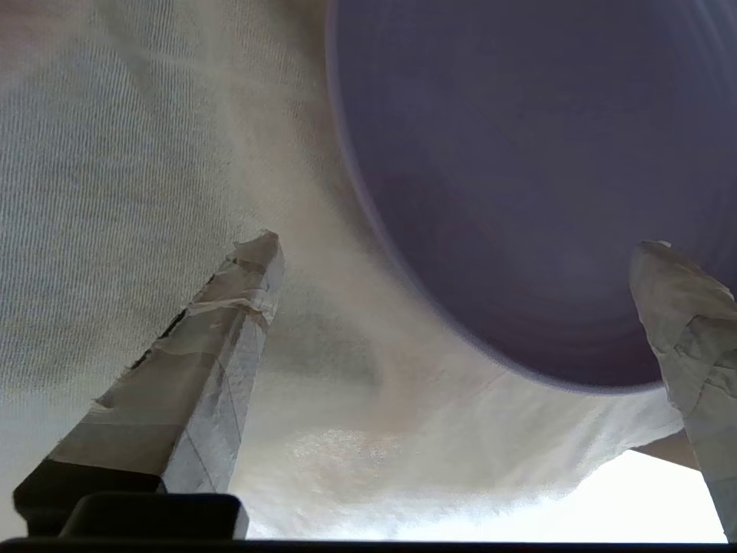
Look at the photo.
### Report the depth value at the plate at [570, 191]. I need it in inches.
~6.9 inches

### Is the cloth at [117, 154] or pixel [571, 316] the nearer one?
the cloth at [117, 154]

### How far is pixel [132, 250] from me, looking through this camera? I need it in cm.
~14.1 centimeters

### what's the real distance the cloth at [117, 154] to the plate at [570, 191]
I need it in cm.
~14.4 centimeters

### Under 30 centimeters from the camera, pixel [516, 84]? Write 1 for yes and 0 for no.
1

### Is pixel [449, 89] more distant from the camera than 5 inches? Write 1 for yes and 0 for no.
1

